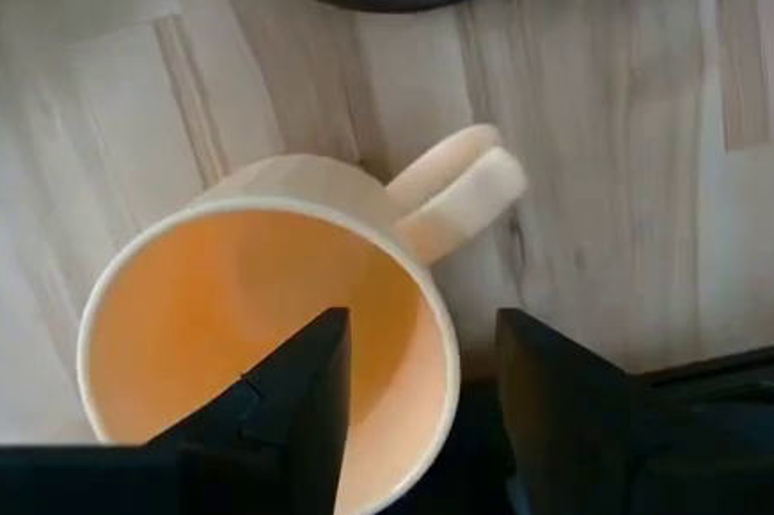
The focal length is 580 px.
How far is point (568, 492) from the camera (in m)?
0.076
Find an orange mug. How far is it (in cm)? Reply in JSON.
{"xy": [300, 240], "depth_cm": 20.9}
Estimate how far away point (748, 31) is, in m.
0.196
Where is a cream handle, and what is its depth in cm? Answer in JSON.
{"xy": [464, 182], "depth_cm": 13.1}
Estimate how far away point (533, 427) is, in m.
0.087
